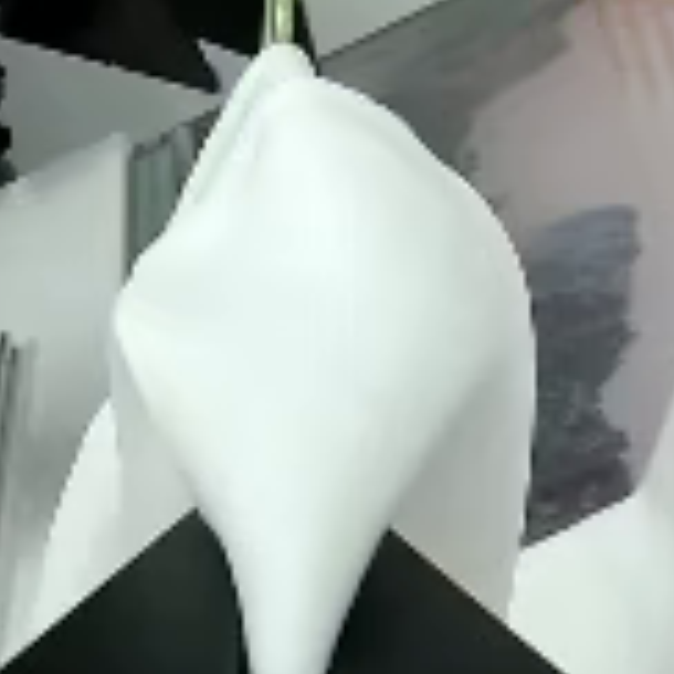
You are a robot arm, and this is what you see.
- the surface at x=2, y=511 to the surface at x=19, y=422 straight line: 5.5 inches
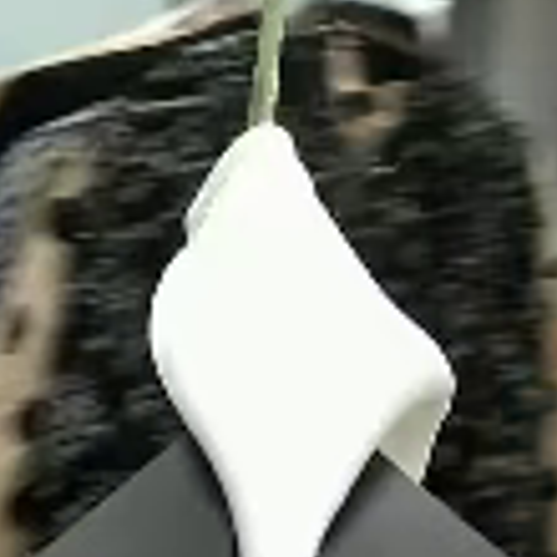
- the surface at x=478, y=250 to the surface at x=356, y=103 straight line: 5.9 inches
